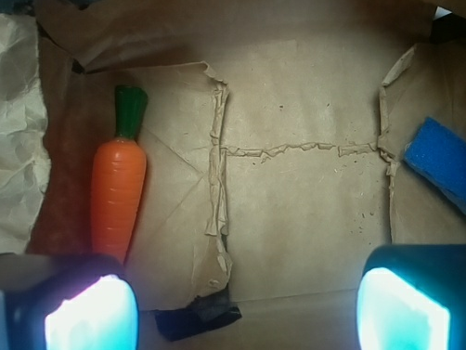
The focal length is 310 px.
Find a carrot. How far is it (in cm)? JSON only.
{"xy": [119, 160], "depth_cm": 17.7}
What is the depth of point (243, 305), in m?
0.185
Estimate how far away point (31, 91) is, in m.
0.100
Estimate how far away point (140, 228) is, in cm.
19.2
